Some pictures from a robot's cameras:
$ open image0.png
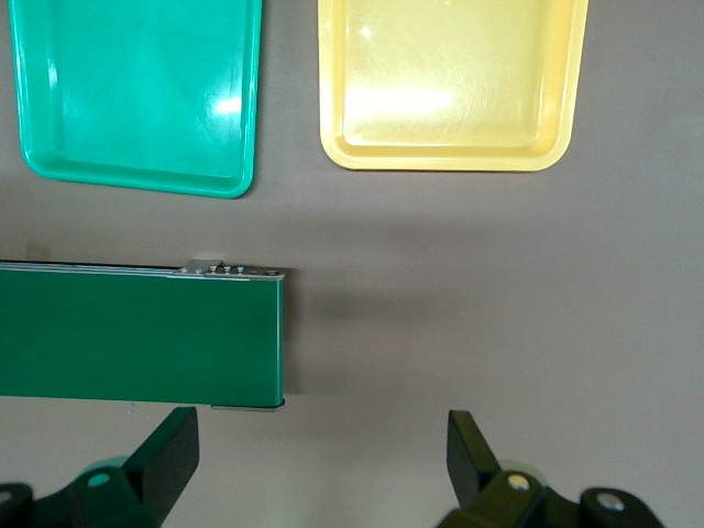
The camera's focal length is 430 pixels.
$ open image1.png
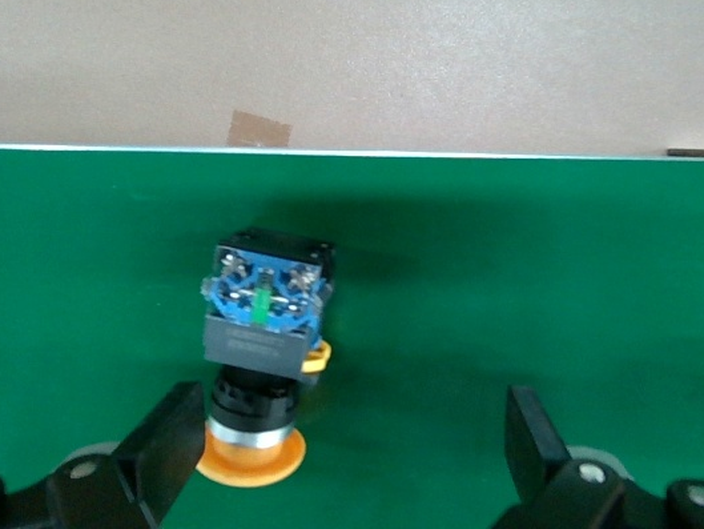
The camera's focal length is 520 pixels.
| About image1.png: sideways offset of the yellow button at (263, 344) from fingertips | Left: 29 mm |
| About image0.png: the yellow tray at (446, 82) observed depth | 458 mm |
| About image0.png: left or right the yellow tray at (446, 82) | Right |
